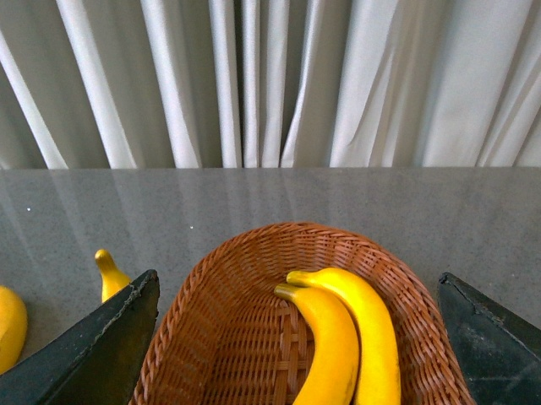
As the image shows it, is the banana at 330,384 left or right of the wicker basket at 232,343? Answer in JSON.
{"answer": "right"}

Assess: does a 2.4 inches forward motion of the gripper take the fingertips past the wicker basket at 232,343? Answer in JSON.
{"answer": false}

